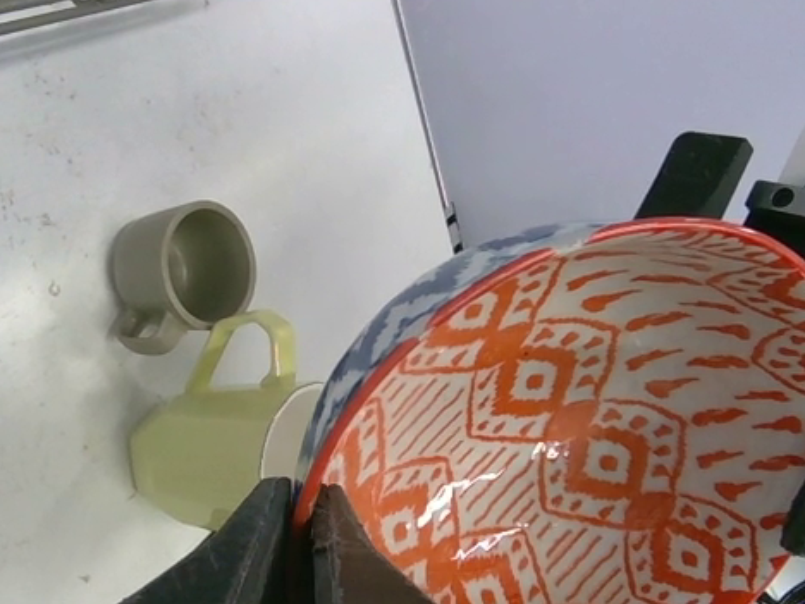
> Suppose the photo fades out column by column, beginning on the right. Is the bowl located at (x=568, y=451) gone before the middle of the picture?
yes
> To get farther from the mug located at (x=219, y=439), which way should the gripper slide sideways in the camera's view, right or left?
right
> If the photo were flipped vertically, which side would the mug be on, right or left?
left
